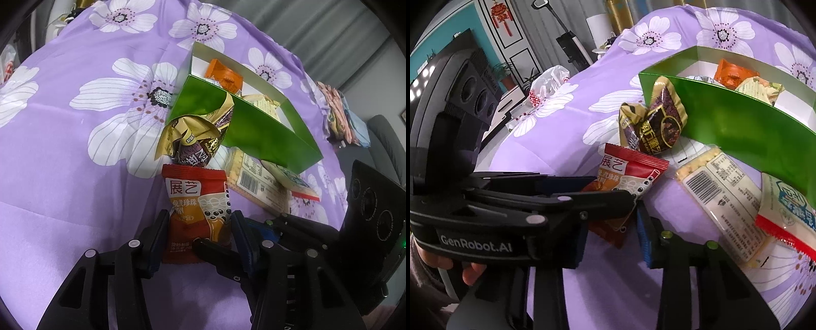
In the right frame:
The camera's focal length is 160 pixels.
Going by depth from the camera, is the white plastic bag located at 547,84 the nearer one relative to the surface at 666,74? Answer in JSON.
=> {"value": false}
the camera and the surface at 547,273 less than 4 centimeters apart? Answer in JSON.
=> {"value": false}
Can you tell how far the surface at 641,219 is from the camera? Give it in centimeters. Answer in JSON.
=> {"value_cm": 9}
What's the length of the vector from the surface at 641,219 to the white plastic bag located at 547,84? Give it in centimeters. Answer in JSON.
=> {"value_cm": 77}
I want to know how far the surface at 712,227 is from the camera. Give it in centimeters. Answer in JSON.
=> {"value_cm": 9}
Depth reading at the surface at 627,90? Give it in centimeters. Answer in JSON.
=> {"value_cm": 26}
